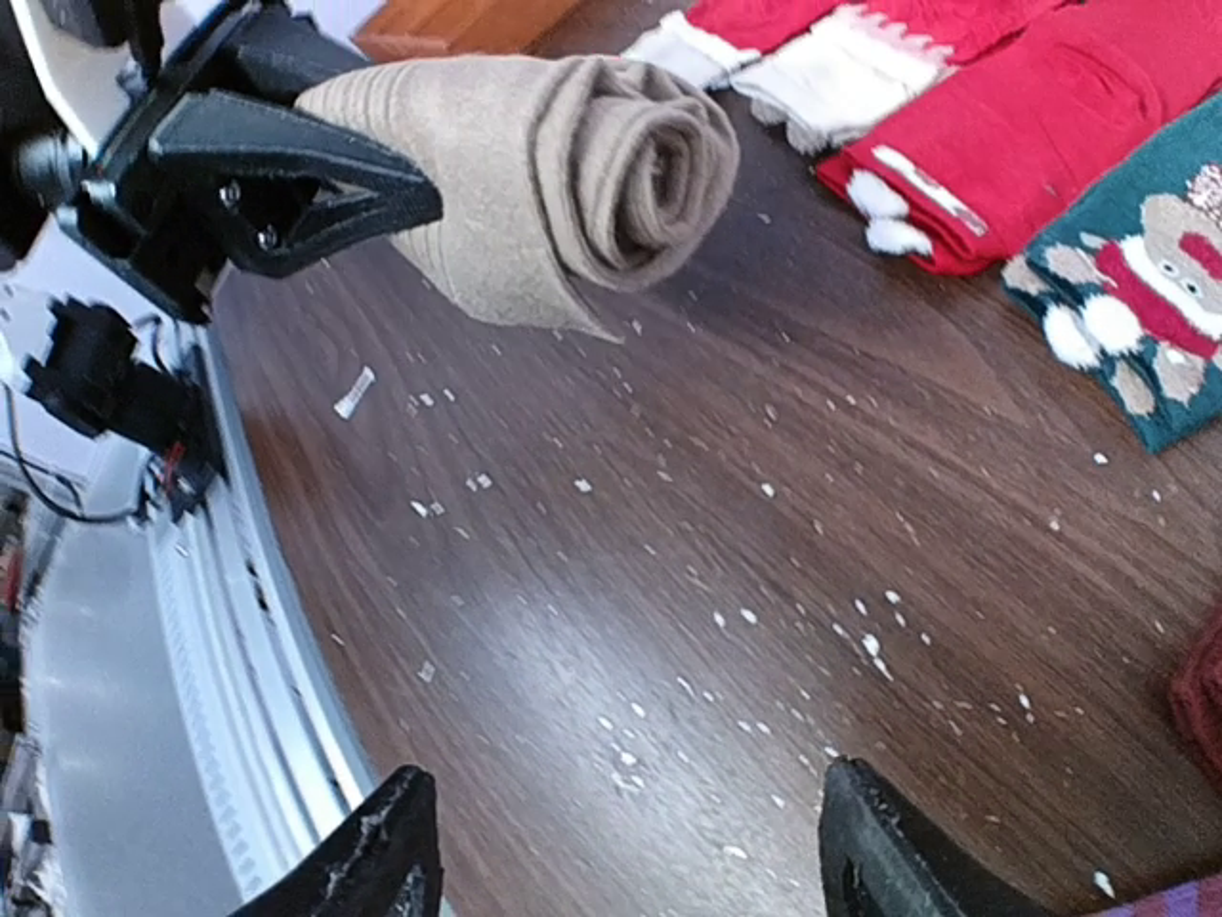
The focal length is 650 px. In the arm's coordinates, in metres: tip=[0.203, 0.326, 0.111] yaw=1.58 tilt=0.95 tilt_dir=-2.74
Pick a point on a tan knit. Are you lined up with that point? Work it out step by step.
Tan knit: at (587, 167)
Going straight down, the gripper lands at: (793, 766)
Gap right in the picture ≈ 0.010 m, ignoring height (the point only appears left of the landing spot because of the viewpoint)
Gap up in the picture ≈ 0.103 m
Picture right, in the arm's axes = (cos(yaw), sin(yaw)) = (cos(1.58), sin(1.58)) = (-0.009, 1.000)
Picture up, in the arm's axes = (-sin(yaw), cos(yaw)) = (-1.000, -0.009)
Move = gap right · picture right + gap up · picture up = 0.010 · (-0.009, 1.000) + 0.103 · (-1.000, -0.009) = (-0.103, 0.009) m
Goal = tip + move = (0.203, 0.326) + (-0.103, 0.009) = (0.100, 0.335) m
Length of the move = √((-0.103)² + 0.009²) = 0.103 m
Lined up (within 0.02 m)? 0.103 ≥ 0.02, so no
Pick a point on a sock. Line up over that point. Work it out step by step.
Sock: at (1003, 144)
Going straight down, the gripper lands at: (793, 766)
Gap right in the picture ≈ 0.118 m
Gap up in the picture ≈ 0.199 m
Picture right, in the arm's axes = (cos(yaw), sin(yaw)) = (cos(1.58), sin(1.58)) = (-0.009, 1.000)
Picture up, in the arm's axes = (-sin(yaw), cos(yaw)) = (-1.000, -0.009)
Move = gap right · picture right + gap up · picture up = 0.118 · (-0.009, 1.000) + 0.199 · (-1.000, -0.009) = (-0.200, 0.116) m
Goal = tip + move = (0.203, 0.326) + (-0.200, 0.116) = (0.003, 0.442) m
Length of the move = √((-0.200)² + 0.116²) = 0.231 m
Lined up to begin with (within 0.02 m)? 0.231 ≥ 0.02, so no
